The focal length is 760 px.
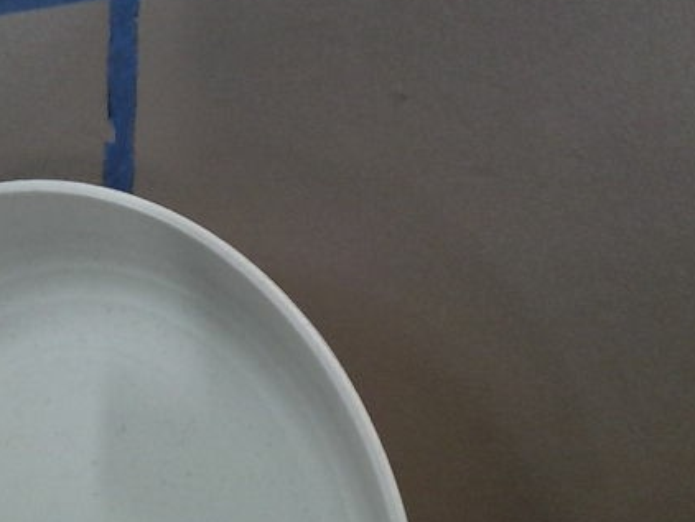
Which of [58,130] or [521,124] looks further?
[58,130]

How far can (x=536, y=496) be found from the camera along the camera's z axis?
168 millimetres

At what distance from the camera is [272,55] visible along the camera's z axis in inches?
7.80

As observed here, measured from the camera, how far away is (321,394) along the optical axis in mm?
171

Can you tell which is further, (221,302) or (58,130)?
(58,130)

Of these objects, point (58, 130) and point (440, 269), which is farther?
point (58, 130)

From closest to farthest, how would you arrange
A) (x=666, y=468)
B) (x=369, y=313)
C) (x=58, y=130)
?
(x=666, y=468) < (x=369, y=313) < (x=58, y=130)

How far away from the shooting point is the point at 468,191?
0.179 metres

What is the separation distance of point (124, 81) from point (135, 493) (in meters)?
0.111

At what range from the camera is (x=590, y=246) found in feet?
0.558

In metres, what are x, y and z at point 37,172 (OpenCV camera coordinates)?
(-0.089, -0.026, 0.218)

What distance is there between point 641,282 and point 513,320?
29 millimetres

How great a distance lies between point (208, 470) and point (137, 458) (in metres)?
0.021

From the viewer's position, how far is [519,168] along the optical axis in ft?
0.578

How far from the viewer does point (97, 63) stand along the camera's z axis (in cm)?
21.5

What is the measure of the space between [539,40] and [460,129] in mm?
27

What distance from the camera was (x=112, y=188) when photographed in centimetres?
21.0

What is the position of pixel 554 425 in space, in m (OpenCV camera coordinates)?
(0.046, 0.036, 0.168)

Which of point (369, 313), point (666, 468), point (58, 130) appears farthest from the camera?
point (58, 130)

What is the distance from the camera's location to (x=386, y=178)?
186 mm

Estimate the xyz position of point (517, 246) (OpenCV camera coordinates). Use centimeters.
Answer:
(3.9, -0.3, 17.5)

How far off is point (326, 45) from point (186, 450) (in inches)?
4.25

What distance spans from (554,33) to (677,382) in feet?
0.272
